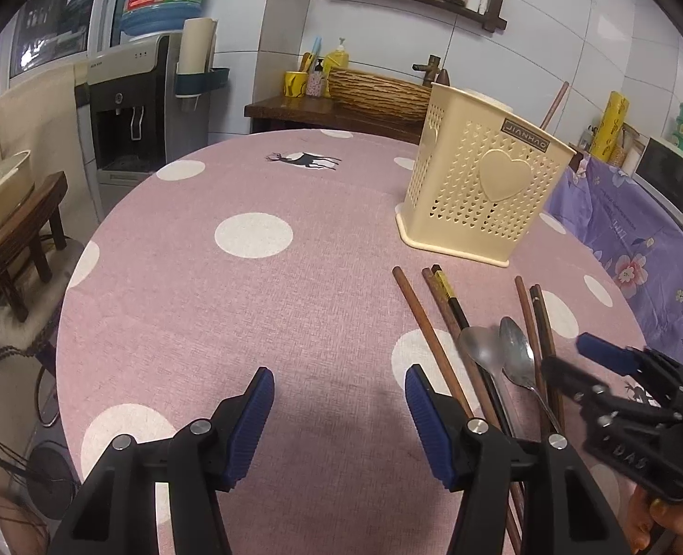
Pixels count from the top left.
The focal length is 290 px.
1. dist the spot at (438, 102) to the spot at (231, 380) (centimetres)?
25.7 cm
2. Say which is more distant from the camera: the spot at (543, 389) or the spot at (212, 106).
the spot at (212, 106)
3. Depth-wise, which is further back, the spot at (394, 274) or the spot at (231, 380)?
the spot at (394, 274)
4. From the camera, how far is the spot at (227, 102) (centimetres)?
76.8 cm
5. Straight-line distance, the spot at (394, 274) to the spot at (212, 106) (centimetres)?
92.7 cm
6. Tell me the distance from the viewpoint to the spot at (438, 102). Give it in centimetres.
20.1 cm
